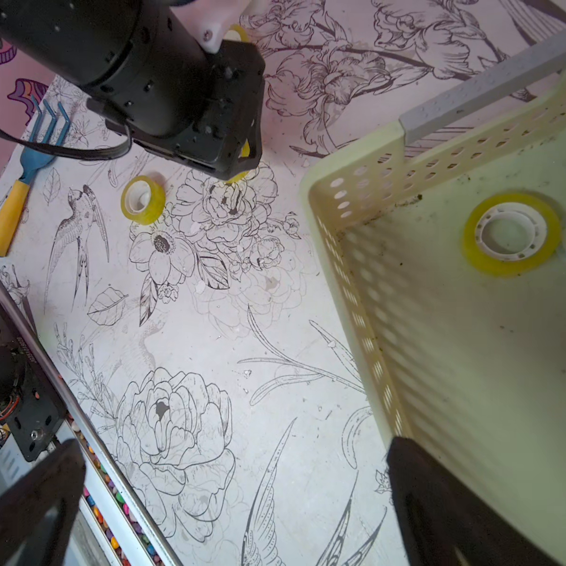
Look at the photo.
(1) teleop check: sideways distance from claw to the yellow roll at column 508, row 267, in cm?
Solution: 17.4 centimeters to the right.
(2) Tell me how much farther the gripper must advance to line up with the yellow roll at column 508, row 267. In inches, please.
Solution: 5.0 inches.
